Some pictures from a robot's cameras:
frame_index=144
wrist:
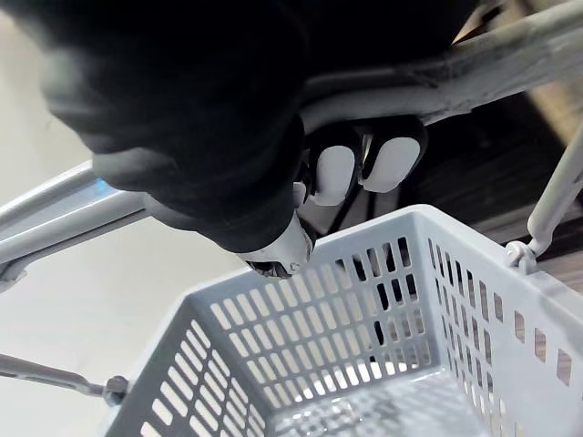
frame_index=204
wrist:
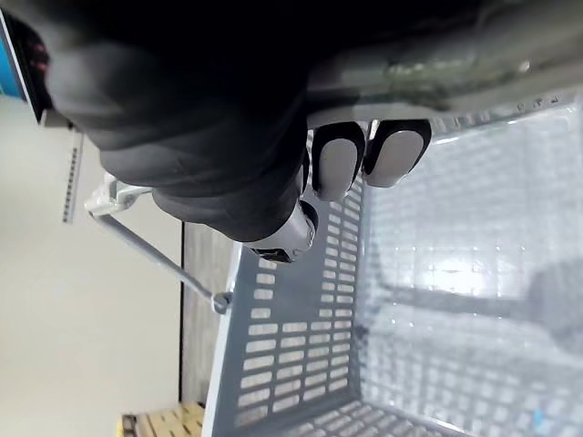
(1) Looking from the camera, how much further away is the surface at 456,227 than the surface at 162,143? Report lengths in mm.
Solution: 213 mm
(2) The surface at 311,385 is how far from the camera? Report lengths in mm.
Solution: 275 mm
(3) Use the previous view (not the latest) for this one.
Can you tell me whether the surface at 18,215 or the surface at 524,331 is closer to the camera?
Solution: the surface at 18,215
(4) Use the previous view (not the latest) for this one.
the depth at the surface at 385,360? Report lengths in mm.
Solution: 315 mm
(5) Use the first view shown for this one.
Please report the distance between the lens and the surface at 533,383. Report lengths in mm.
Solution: 152 mm
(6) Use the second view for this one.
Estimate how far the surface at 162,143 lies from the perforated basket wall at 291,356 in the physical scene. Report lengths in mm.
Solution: 249 mm
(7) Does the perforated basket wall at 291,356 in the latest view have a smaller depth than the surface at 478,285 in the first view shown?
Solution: nope
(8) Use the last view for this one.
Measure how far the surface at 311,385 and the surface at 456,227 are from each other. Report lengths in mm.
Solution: 212 mm
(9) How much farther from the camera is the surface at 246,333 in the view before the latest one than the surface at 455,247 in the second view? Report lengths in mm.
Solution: 56 mm
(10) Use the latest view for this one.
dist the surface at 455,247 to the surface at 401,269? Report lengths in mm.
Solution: 56 mm
